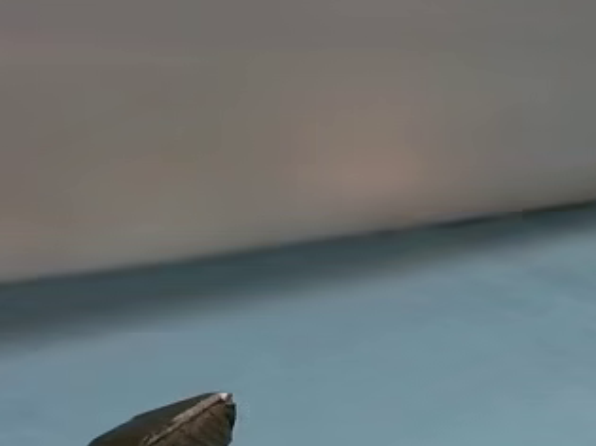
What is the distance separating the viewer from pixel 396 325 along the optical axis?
42.3 cm

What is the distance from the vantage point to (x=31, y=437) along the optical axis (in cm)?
32.9

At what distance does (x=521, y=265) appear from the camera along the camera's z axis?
0.517 meters

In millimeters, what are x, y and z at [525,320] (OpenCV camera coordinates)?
(133, 57, 422)

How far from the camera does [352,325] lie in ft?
1.399

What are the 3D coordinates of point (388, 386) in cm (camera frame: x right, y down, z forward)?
(4.4, 8.0, 35.4)

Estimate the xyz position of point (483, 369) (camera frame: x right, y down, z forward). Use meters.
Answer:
(0.094, 0.074, 0.363)

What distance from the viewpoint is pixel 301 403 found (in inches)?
13.47

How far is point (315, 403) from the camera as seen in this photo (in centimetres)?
34.1

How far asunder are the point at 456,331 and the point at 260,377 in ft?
0.384

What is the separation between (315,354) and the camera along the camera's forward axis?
39.2 centimetres

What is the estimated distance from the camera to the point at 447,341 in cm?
39.9

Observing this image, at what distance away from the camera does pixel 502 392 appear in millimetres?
340
